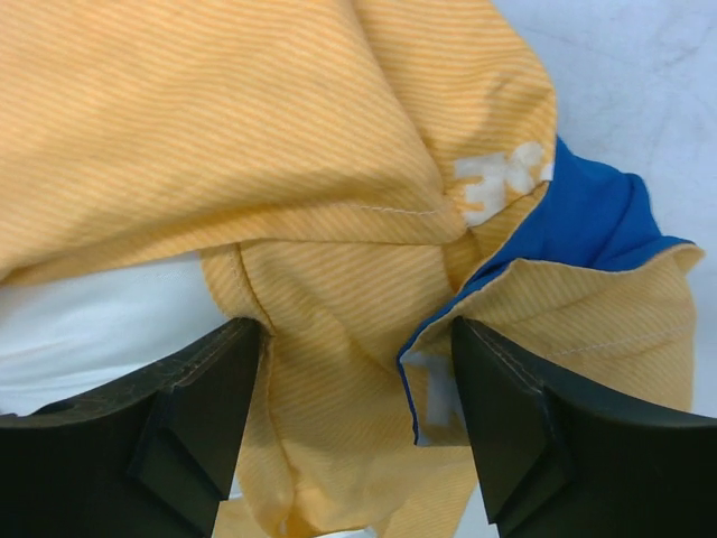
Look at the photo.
[request] Is the pillowcase located at 280,135 further back in the scene than the pillow located at 90,325?
[reply] No.
[request] Where along the depth axis is the spot at 333,483, counting from the camera?
[reply] Approx. 15.0 cm.
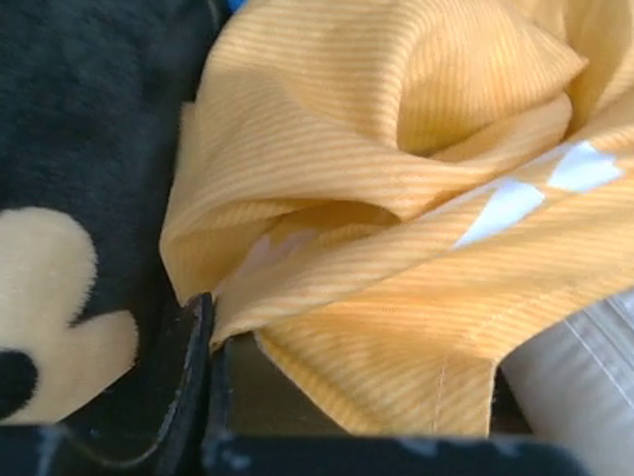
[request] Is the spot at 70,376 further back in the scene than the spot at 152,423?
[reply] Yes.
[request] Where along the depth axis is the spot at 44,37, counting from the camera?
[reply] Approx. 18.1 cm.
